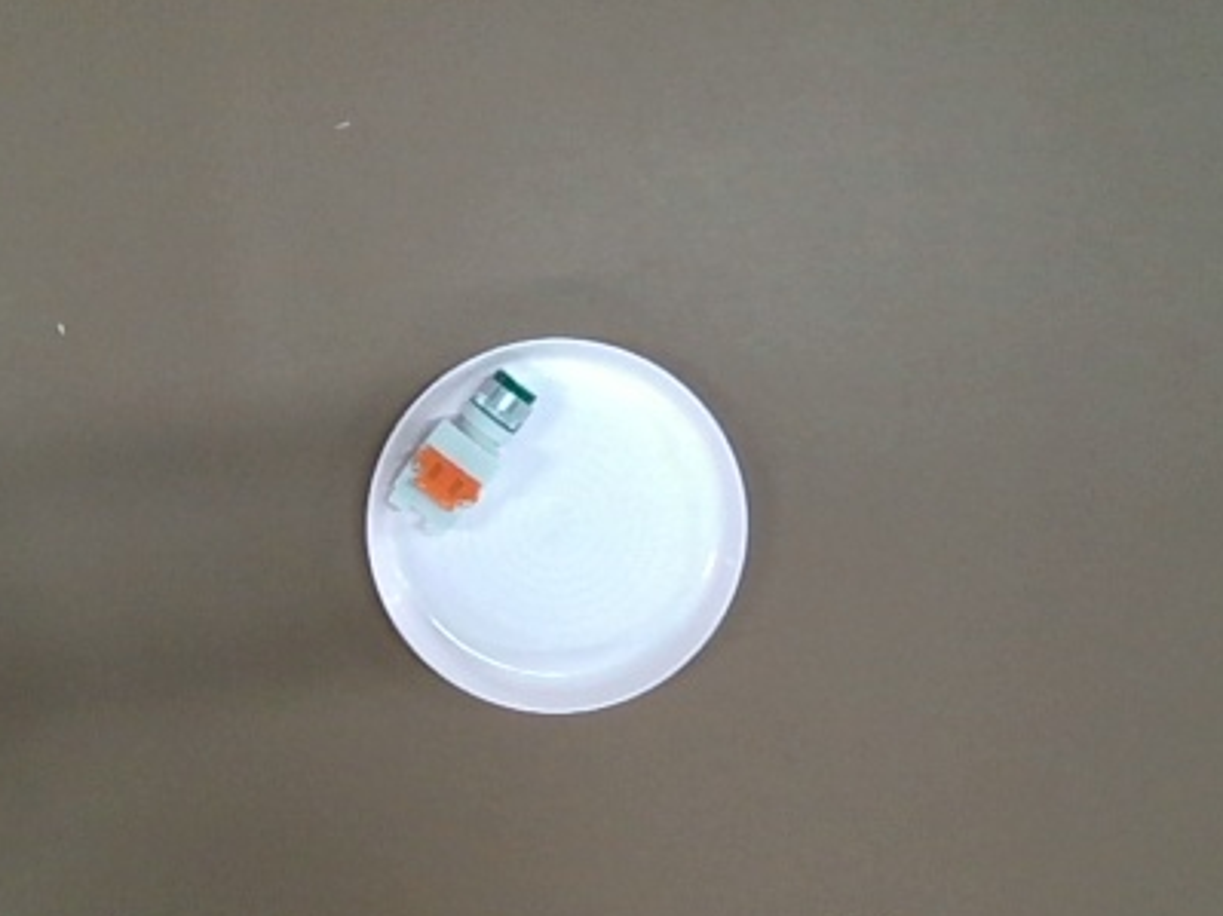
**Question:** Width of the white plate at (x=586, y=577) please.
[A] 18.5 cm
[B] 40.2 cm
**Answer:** A

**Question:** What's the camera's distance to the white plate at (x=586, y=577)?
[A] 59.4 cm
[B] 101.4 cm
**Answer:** A

